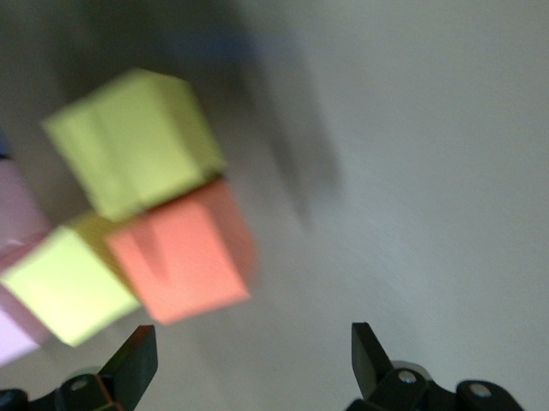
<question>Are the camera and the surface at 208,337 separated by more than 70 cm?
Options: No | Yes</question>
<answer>No</answer>
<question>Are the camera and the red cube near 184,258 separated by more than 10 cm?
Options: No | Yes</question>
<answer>Yes</answer>
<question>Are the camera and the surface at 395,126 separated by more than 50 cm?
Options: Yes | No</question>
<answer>No</answer>
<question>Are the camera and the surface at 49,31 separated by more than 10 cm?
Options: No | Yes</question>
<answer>Yes</answer>
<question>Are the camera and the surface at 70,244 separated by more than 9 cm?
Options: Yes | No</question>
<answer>Yes</answer>
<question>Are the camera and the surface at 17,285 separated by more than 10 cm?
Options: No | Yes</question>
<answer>Yes</answer>
